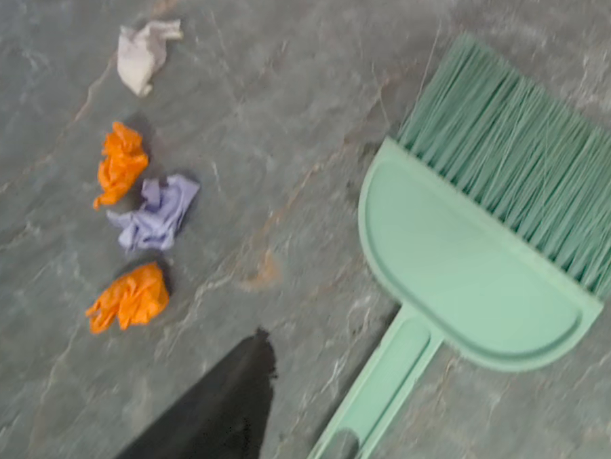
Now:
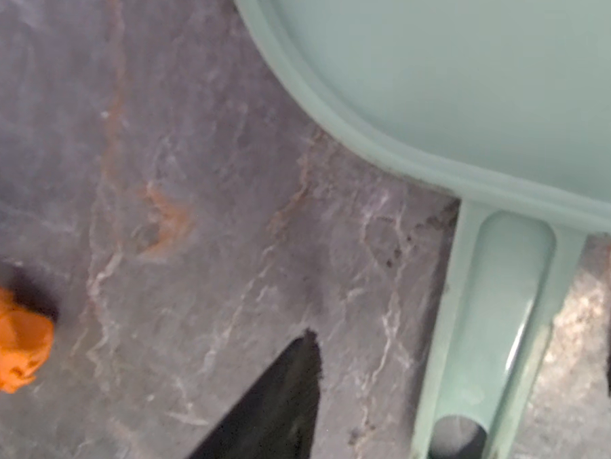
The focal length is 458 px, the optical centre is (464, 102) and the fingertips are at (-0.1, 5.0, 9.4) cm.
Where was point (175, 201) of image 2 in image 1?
[275, 263]
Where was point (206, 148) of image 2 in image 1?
[305, 246]
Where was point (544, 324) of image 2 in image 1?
[409, 385]
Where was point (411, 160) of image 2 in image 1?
[390, 282]
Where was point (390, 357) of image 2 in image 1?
[328, 387]
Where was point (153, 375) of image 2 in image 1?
[193, 355]
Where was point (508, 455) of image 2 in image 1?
out of view
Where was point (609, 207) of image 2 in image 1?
[454, 333]
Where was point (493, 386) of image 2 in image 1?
[372, 417]
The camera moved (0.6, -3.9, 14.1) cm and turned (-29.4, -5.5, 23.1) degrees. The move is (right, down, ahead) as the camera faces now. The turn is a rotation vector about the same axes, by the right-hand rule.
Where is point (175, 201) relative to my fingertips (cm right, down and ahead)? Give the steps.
Match in image 1: (275, 263)
Lens distortion: small
With the camera's turn undone = (275, 263) rotated by (29.4, 5.5, -23.1) degrees = (361, 73)
Parallax in x = 361 - 175 = 186 px
Pixels from centre = 361 - 464 = -103 px
Depth = (focal length * move right - pixels from centre * move ahead) / parallax = (458 * 0.6 - (-103) * 14.1) / 186 = (274.8 - (-1452.3)) / 186 = 1727.1 / 186 = 9.3 cm
Right of the camera = (x - centre x) * depth / focal length = (175 - 464) * 9.3 / 458 = -5.9 cm
Down from the camera = (y - centre y) * depth / focal length = (201 - 102) * 9.3 / 458 = 2.0 cm
From the fingertips = (right, down, depth) - fingertips = (-5.9, 2.0, 9.3) - (-0.1, 5.0, 9.4) = (-5.8, -3.0, -0.1) cm
Between the fingers? no
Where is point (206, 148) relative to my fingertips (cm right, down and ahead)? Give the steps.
Match in image 1: (305, 246)
Lens distortion: small
With the camera's turn undone = (305, 246) rotated by (29.4, 5.5, -23.1) degrees = (377, 49)
Parallax in x = 377 - 206 = 171 px
Pixels from centre = 377 - 464 = -87 px
Depth = (focal length * move right - pixels from centre * move ahead) / parallax = (458 * 0.6 - (-87) * 14.1) / 171 = (274.8 - (-1226.7)) / 171 = 1501.5 / 171 = 8.8 cm
Right of the camera = (x - centre x) * depth / focal length = (206 - 464) * 8.8 / 458 = -5.0 cm
Down from the camera = (y - centre y) * depth / focal length = (148 - 102) * 8.8 / 458 = 0.9 cm
From the fingertips = (right, down, depth) - fingertips = (-5.0, 0.9, 8.8) - (-0.1, 5.0, 9.4) = (-4.9, -4.1, -0.6) cm
Between the fingers? no
